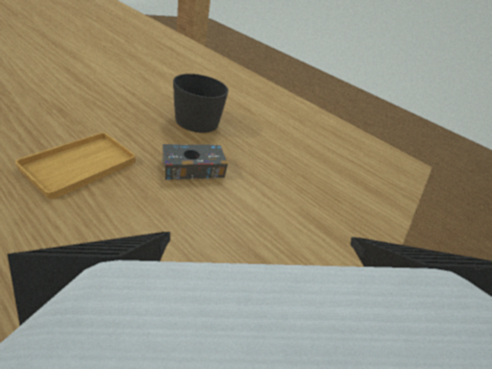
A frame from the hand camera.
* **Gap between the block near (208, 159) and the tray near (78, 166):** 4 centimetres
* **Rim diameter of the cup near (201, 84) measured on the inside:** 9 centimetres
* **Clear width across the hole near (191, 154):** 2 centimetres
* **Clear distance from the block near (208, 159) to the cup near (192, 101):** 7 centimetres
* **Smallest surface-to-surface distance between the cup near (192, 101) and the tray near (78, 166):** 11 centimetres
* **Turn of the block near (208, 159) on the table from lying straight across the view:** 18 deg
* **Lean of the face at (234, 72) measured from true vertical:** 90 deg
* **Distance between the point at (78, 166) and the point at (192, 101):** 19 centimetres
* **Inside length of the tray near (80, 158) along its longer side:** 11 centimetres
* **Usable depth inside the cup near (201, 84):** 7 centimetres
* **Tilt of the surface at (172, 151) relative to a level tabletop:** 0 deg
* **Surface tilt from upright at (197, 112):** 6 deg
